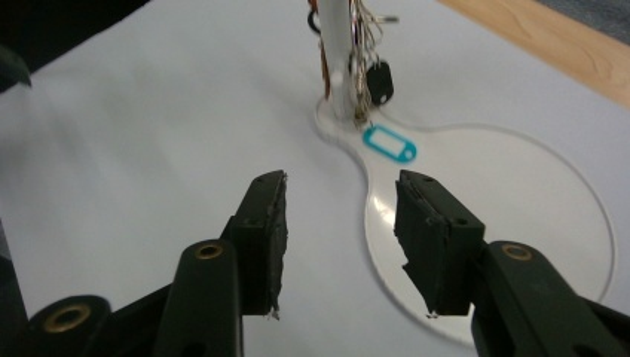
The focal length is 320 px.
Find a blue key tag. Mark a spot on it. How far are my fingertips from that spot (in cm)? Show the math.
Where the fingertips would meet: pixel (340, 197), depth ~ 11.2 cm
Blue key tag: pixel (388, 143), depth ~ 27.6 cm
Forward = object depth - fingertip depth = 27.6 - 11.2 = 16.4 cm
Right of the fingertips ~ 5.4 cm
Down from the fingertips ~ -3.6 cm
Straight-line distance = sqrt(forward**2 + right**2 + down**2) = sqrt(16.4**2 + 5.4**2 + (-3.6)**2) = 17.6 cm
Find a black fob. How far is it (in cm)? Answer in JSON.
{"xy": [379, 84], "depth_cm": 27.9}
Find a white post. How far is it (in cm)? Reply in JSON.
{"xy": [333, 51], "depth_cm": 22.3}
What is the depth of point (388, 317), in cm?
23.2
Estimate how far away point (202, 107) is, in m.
0.342
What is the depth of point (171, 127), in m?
0.338
